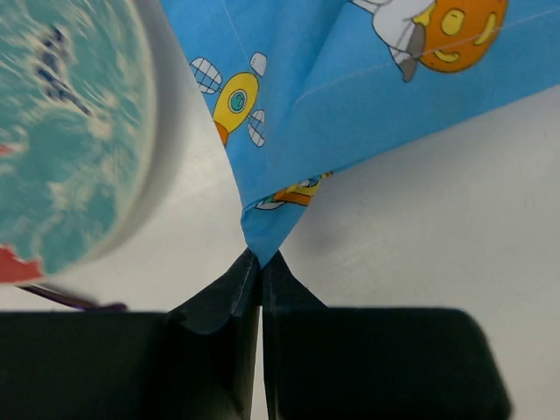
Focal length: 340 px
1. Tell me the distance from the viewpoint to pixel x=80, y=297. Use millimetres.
225 mm.
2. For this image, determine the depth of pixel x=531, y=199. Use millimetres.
185 mm.
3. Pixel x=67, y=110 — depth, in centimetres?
18.6 cm.
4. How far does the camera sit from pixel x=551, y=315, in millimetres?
198 mm.
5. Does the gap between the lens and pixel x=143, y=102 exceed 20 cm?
No.
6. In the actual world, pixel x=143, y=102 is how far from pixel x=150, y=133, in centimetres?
1.5 cm.
